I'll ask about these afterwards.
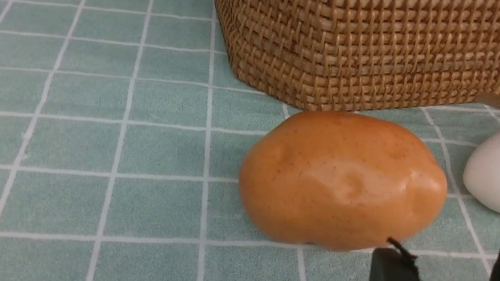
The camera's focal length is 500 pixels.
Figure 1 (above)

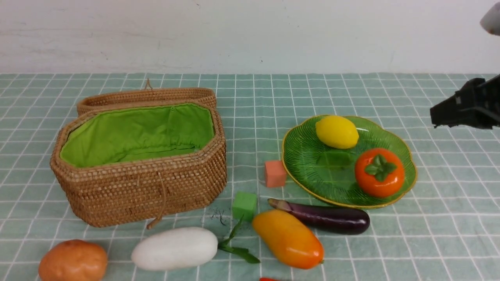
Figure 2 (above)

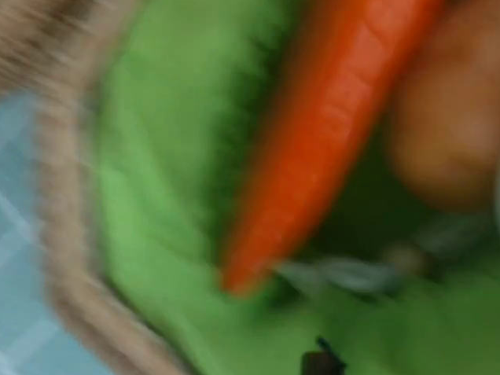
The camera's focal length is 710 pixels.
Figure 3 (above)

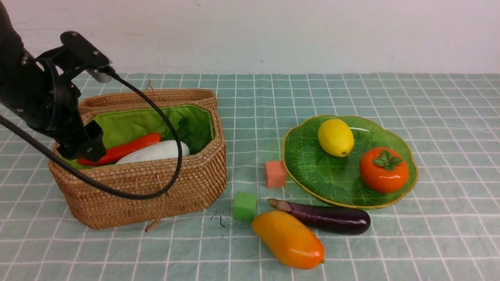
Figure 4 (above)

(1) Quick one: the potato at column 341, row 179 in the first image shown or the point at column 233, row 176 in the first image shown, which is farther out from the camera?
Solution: the point at column 233, row 176 in the first image shown
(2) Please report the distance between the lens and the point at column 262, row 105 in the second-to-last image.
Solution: around 9.4 inches
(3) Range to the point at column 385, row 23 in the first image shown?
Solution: around 11.0 inches
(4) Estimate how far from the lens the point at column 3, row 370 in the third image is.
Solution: around 12.7 inches
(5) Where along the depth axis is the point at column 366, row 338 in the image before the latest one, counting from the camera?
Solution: around 7.9 inches
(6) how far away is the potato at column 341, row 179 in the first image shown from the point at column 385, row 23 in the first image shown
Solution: around 4.5 inches
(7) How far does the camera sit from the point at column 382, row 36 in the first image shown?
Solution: around 11.2 inches
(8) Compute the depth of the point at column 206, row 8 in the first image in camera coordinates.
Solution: around 15.5 inches
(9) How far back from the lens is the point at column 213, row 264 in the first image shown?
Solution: around 9.2 inches
